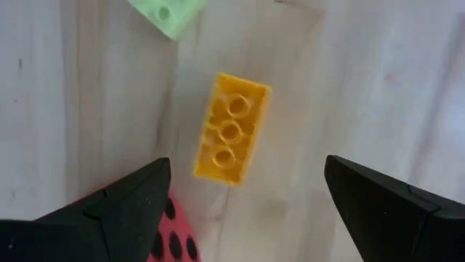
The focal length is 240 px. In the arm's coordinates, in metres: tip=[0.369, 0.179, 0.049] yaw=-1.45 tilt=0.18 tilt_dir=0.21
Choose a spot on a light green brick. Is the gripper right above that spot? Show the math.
Light green brick: at (168, 14)
Going straight down, the gripper lands at: (249, 150)
Error right in the image ≈ -0.045 m
Error up in the image ≈ 0.076 m
Image right, in the arm's axes = (cos(yaw), sin(yaw)) = (cos(-1.45), sin(-1.45)) = (0.121, -0.993)
Image up, in the arm's axes = (-sin(yaw), cos(yaw)) = (0.993, 0.121)
Move = error right · image right + error up · image up = -0.045 · (0.121, -0.993) + 0.076 · (0.993, 0.121) = (0.070, 0.054) m
Goal = tip + move = (0.369, 0.179) + (0.070, 0.054) = (0.439, 0.233) m
Distance to move = √(0.070² + 0.054²) = 0.088 m
Lined up (within 0.02 m)? 0.088 ≥ 0.02, so no
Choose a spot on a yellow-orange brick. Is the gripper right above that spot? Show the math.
Yellow-orange brick: at (231, 129)
Going straight down, the gripper lands at: (249, 150)
Error right in the image ≈ -0.011 m
Error up in the image ≈ 0.012 m
Image right, in the arm's axes = (cos(yaw), sin(yaw)) = (cos(-1.45), sin(-1.45)) = (0.121, -0.993)
Image up, in the arm's axes = (-sin(yaw), cos(yaw)) = (0.993, 0.121)
Move = error right · image right + error up · image up = -0.011 · (0.121, -0.993) + 0.012 · (0.993, 0.121) = (0.011, 0.012) m
Goal = tip + move = (0.369, 0.179) + (0.011, 0.012) = (0.380, 0.191) m
Distance to move = √(0.011² + 0.012²) = 0.016 m
Lined up (within 0.02 m)? 0.016 < 0.02, so yes
